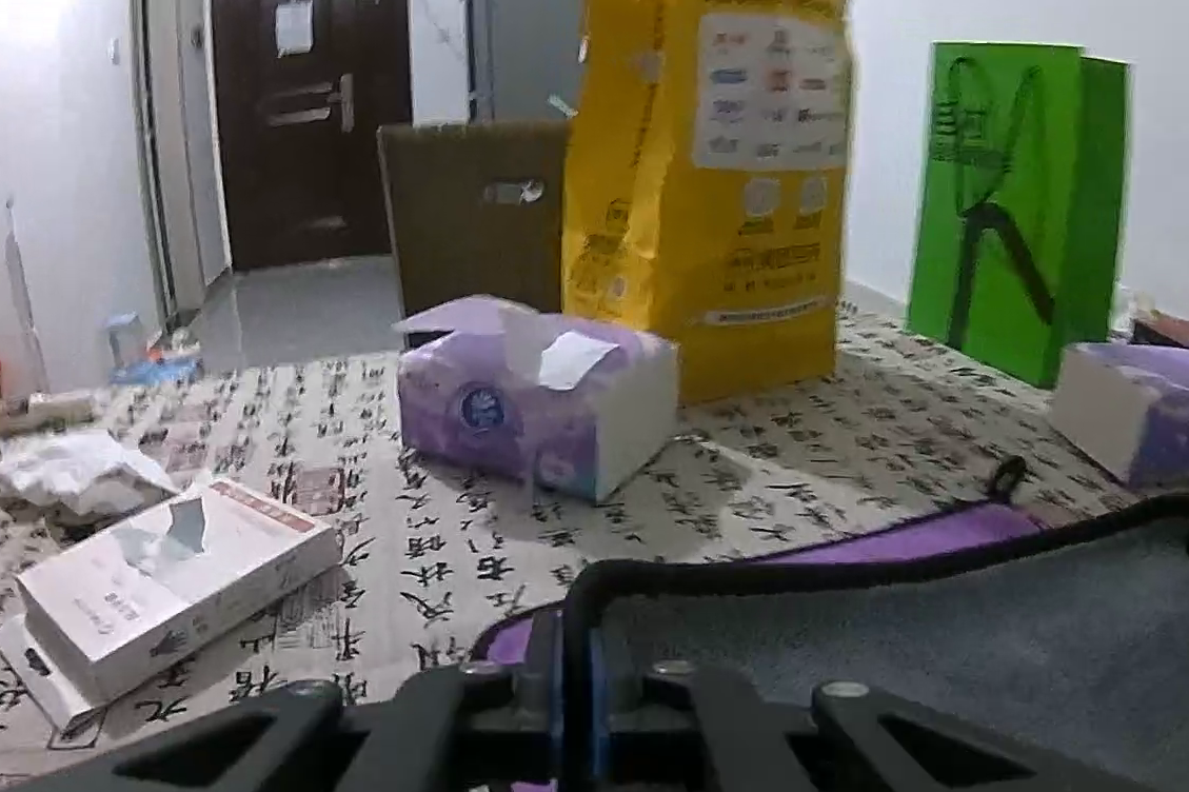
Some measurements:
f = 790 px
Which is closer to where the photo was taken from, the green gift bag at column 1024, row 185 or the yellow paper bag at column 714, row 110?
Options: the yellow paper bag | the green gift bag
the yellow paper bag
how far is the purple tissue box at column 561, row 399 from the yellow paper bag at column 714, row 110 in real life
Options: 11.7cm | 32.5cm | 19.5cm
19.5cm
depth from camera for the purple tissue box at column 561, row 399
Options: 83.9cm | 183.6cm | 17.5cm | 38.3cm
38.3cm
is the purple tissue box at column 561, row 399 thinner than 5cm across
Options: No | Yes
No
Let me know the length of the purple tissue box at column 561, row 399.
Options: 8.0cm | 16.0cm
16.0cm
